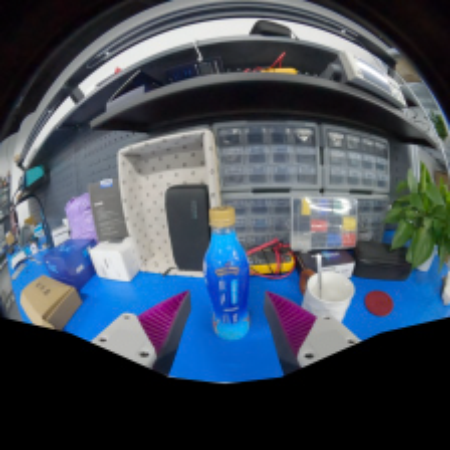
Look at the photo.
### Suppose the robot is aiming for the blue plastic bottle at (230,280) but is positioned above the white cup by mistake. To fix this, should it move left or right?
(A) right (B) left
(B) left

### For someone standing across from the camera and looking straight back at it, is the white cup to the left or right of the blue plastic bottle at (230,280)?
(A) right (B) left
(B) left

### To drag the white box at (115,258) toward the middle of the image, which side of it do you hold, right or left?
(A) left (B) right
(B) right

